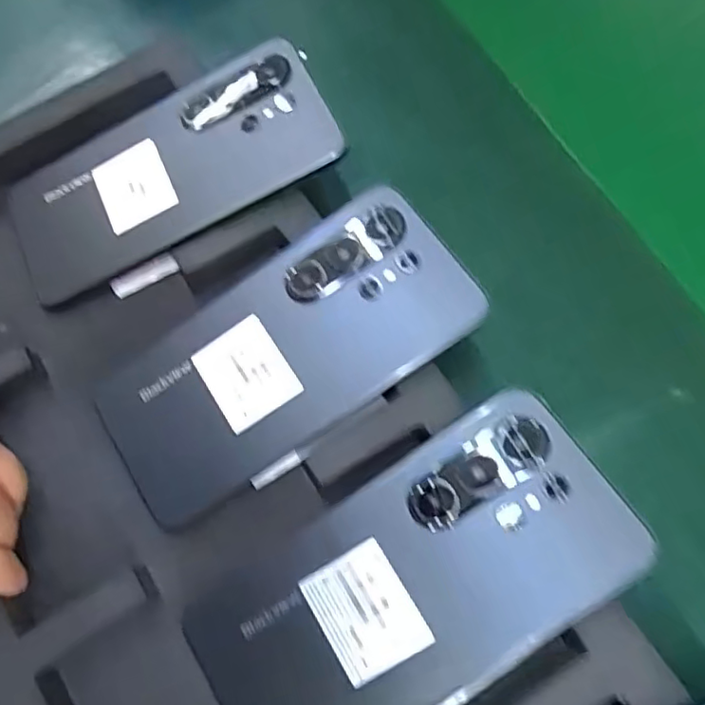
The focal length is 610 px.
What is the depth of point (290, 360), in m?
0.263
